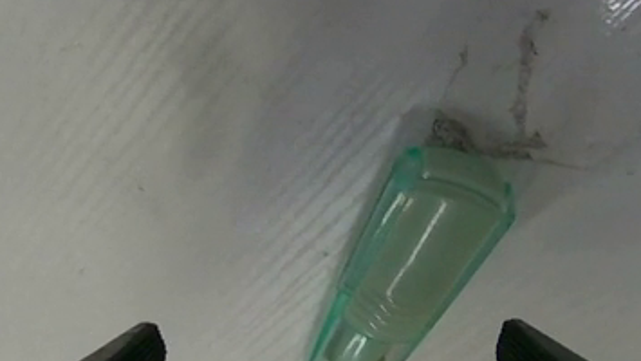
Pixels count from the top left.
Q1. Give the horizontal offset in the image from the fingertips to the pastel green highlighter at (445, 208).
A1. 0.023 m right

Q2. what's the forward distance to the pastel green highlighter from the fingertips along the gripper's axis
A2. 0.013 m

